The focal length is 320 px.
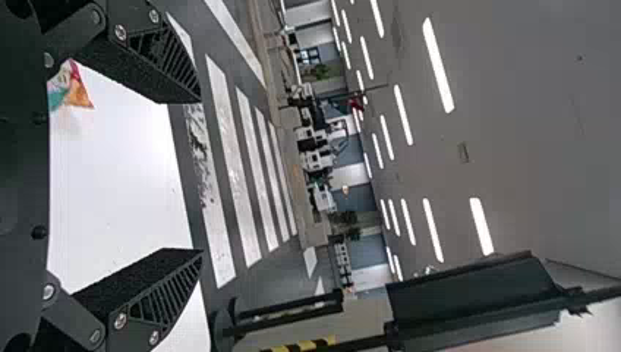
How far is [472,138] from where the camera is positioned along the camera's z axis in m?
3.725

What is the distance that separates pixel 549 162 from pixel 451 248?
332.2cm

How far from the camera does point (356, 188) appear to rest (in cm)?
1541.0

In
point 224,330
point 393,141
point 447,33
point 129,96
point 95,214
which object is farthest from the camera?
point 393,141

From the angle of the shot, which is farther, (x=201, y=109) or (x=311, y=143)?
(x=311, y=143)

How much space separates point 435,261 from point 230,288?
528.3 centimetres

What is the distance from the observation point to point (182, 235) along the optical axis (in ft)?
1.957

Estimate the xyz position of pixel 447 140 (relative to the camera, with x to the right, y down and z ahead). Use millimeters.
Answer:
(1888, -494, 4544)

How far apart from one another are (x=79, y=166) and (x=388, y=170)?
9713 millimetres

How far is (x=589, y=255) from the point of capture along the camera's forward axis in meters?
2.284

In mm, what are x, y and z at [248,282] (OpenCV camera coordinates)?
(-646, 1035, 3051)

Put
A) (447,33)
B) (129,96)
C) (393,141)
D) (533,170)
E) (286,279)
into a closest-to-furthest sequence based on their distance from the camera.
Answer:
(129,96)
(533,170)
(447,33)
(286,279)
(393,141)

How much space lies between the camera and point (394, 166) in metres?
8.801

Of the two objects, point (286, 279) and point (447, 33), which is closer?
point (447, 33)

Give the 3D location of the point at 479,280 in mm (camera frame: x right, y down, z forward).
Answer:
(765, 495, 1473)

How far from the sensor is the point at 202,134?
2781 mm

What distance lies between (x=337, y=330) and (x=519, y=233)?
211.0 centimetres

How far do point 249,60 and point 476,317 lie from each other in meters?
5.313

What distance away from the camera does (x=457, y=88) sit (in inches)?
149.81

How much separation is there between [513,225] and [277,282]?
279.4 centimetres

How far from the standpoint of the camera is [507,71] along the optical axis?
274.3 cm

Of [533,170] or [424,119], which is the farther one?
[424,119]

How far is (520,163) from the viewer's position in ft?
9.431
